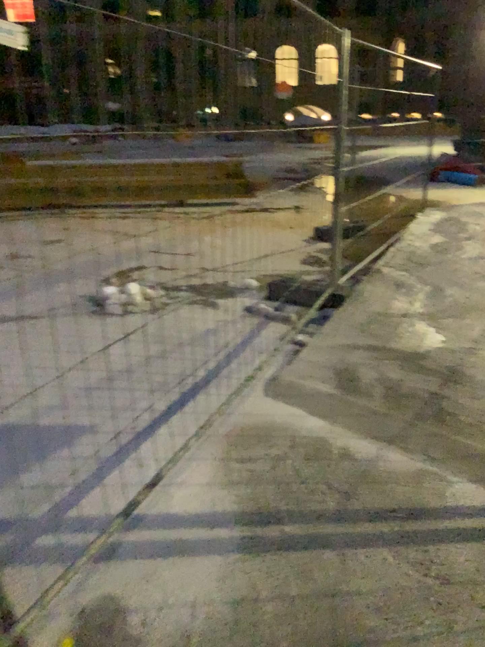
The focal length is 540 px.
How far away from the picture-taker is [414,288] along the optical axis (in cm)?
427

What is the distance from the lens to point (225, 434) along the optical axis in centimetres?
254

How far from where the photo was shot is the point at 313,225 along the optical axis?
3.61 metres

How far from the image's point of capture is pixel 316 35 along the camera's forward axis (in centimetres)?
325

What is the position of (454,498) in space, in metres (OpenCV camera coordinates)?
(0.83, 0.70, 2.09)

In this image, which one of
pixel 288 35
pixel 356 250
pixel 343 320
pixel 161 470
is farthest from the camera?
pixel 356 250

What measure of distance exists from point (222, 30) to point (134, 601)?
2.03 metres

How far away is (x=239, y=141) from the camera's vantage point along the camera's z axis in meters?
2.38

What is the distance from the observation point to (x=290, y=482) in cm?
219

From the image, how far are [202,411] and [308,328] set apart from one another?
1.20 m

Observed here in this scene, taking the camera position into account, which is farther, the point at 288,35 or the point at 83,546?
the point at 288,35

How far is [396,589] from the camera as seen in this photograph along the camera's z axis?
1.69 m

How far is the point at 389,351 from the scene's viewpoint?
129 inches

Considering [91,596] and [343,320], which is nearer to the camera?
[91,596]

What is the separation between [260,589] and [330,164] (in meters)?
2.95

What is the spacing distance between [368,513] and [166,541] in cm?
76

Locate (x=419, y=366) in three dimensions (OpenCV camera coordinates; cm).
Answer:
(102, 29, 308)

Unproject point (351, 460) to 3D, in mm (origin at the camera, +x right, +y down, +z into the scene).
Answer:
(476, 622, 2328)

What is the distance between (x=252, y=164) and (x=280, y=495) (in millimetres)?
1498

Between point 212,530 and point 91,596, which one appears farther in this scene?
point 212,530

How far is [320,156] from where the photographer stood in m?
3.56

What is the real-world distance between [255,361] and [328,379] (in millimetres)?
478

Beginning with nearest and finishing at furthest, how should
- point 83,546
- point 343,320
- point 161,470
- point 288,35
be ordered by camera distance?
point 83,546, point 161,470, point 288,35, point 343,320
